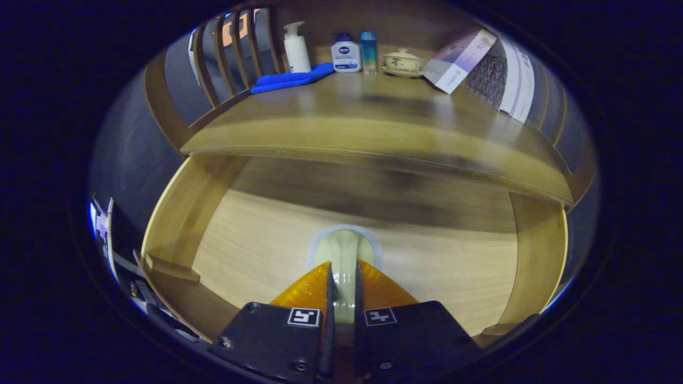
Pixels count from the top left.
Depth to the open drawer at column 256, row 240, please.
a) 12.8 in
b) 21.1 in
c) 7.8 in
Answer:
c
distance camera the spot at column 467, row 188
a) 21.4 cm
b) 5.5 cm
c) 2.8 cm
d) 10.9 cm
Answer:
a
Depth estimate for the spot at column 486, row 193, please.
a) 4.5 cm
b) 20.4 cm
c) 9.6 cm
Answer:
b
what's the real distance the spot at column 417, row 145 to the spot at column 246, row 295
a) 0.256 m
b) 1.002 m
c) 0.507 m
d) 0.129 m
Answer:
a
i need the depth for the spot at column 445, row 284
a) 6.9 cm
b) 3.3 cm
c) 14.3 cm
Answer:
c
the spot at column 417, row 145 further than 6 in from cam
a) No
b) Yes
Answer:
a
